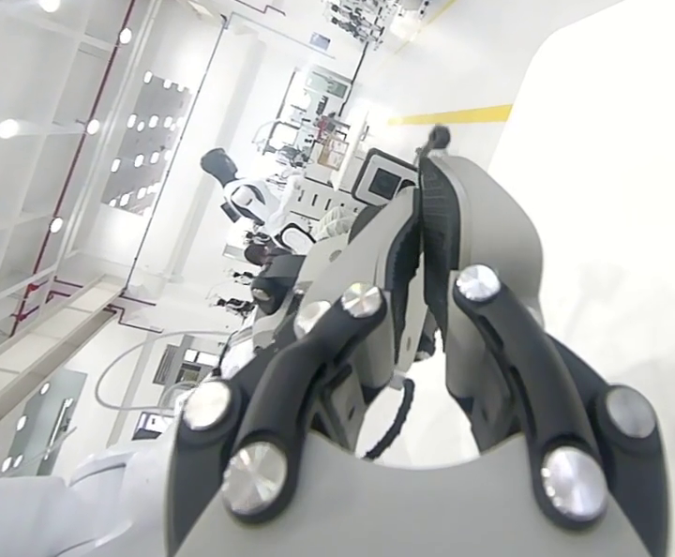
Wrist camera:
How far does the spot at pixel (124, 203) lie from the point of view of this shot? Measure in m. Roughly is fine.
6.8 m.

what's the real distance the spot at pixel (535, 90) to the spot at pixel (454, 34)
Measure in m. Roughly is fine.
3.4 m.

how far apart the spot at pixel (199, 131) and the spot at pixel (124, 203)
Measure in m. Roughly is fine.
1.5 m.

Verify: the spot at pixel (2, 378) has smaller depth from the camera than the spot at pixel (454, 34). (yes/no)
No.

